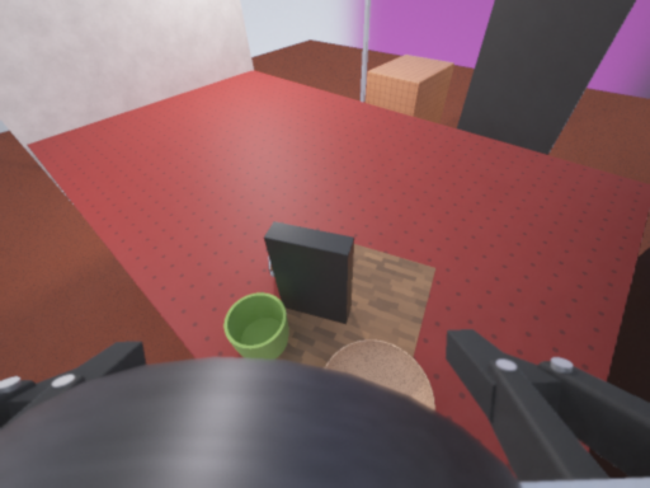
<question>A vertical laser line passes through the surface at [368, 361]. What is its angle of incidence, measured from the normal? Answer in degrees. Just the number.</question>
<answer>33</answer>
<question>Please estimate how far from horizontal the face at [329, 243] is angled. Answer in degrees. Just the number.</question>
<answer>1</answer>
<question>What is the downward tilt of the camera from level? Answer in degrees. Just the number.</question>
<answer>47</answer>
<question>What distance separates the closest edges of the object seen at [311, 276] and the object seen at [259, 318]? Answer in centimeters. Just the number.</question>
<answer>1.9</answer>
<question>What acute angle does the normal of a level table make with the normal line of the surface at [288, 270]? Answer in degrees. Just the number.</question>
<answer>90</answer>
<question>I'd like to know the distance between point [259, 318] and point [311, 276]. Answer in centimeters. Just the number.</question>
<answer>15.6</answer>
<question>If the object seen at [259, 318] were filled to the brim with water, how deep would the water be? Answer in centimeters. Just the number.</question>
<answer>6.6</answer>
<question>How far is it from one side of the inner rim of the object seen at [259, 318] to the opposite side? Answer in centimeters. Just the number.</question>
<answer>8.7</answer>
